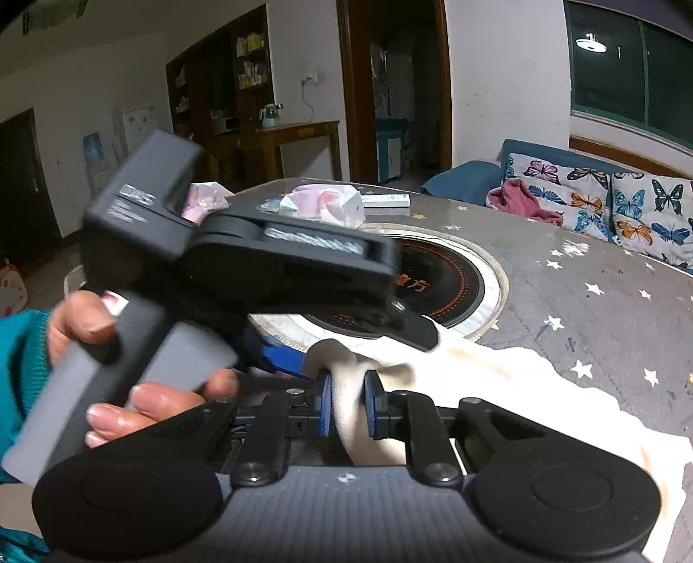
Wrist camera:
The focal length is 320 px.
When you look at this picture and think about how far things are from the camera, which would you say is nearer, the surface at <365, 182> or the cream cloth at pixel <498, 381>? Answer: cream cloth at pixel <498, 381>
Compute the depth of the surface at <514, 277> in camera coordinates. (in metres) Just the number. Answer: 0.365
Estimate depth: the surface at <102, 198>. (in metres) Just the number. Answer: 0.105
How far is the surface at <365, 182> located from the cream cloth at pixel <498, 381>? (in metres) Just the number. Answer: 2.646
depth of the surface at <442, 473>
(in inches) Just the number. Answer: 2.1
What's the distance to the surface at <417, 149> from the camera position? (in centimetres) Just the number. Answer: 362.1
